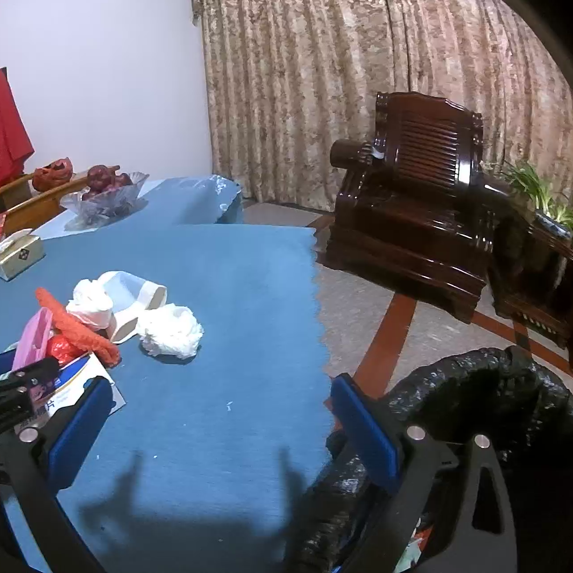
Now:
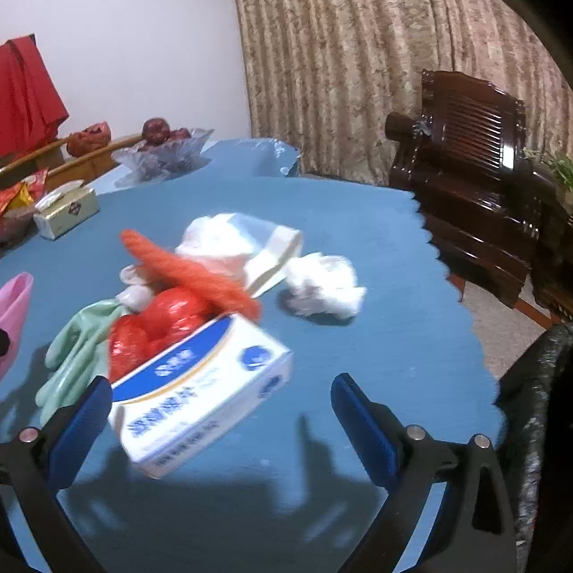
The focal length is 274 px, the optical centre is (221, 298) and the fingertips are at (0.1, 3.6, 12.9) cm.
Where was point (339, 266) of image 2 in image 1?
[183, 315]
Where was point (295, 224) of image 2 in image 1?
[177, 275]
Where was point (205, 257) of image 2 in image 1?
[78, 313]
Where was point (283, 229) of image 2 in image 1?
[150, 284]
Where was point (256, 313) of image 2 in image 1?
[111, 354]
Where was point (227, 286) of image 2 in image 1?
[82, 336]
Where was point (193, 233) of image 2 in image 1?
[75, 294]
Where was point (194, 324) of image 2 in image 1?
[65, 360]
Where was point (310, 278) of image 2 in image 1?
[147, 328]
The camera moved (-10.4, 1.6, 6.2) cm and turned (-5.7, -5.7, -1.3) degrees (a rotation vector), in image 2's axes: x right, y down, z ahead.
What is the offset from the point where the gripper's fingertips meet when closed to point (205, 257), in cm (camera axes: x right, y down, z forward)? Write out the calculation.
In image 1: (78, 313)
Lens distortion: too large to triangulate
Depth ~ 19.2 cm
Right of the camera = (x - centre x) * depth / focal length = (205 - 221) * 19.2 / 274 = -1.1 cm
Down from the camera = (y - centre y) * depth / focal length = (257 - 298) * 19.2 / 274 = -2.9 cm
From the fingertips = (right, down, depth) - fingertips = (-1.1, -2.9, 19.2) - (0.1, 3.6, 12.9) = (-1.2, -6.5, 6.3) cm
Would closing now pinch that exact spot? no
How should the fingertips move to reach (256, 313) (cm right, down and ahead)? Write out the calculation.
In image 1: (111, 354)
Lens distortion: too large to triangulate
Depth ~ 19.3 cm
Right of the camera = (x - centre x) * depth / focal length = (256 - 221) * 19.3 / 274 = 2.5 cm
Down from the camera = (y - centre y) * depth / focal length = (313 - 298) * 19.3 / 274 = 1.1 cm
From the fingertips = (right, down, depth) - fingertips = (2.5, 1.1, 19.3) - (0.1, 3.6, 12.9) = (2.4, -2.5, 6.4) cm
Would closing now pinch that exact spot? no
